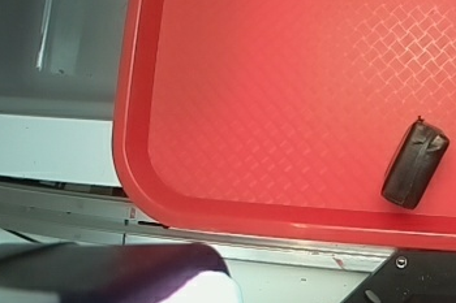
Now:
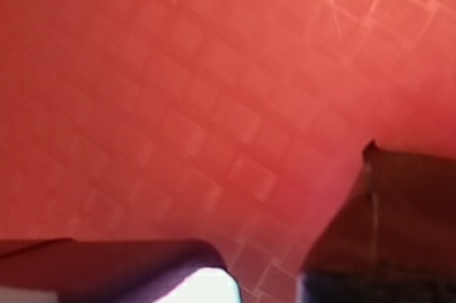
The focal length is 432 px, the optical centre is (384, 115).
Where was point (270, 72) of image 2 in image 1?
[391, 89]
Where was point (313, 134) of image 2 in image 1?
[398, 109]
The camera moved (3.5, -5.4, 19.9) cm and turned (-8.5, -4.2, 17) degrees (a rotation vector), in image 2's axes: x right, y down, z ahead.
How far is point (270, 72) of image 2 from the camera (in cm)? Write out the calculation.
Same point in image 1: (391, 89)
Lens distortion: small
Without the rotation = (391, 89) rotated by (8.5, 4.2, -17) degrees = (405, 19)
Disparity in x = 405 - 270 = 135 px
Pixels from centre = 405 - 384 = 21 px
Depth = (focal length * move right - pixels from centre * move ahead) / disparity = (432 * 3.5 - 21 * 19.9) / 135 = (1512 - 417.9) / 135 = 1094.1 / 135 = 8.1 cm
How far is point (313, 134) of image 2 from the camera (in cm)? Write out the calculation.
Same point in image 1: (398, 109)
Lens distortion: small
Without the rotation = (398, 109) rotated by (8.5, 4.2, -17) degrees = (418, 36)
Disparity in x = 418 - 313 = 105 px
Pixels from centre = 418 - 384 = 34 px
Depth = (focal length * move right - pixels from centre * move ahead) / disparity = (432 * 3.5 - 34 * 19.9) / 105 = (1512 - 676.6) / 105 = 835.4 / 105 = 8.0 cm
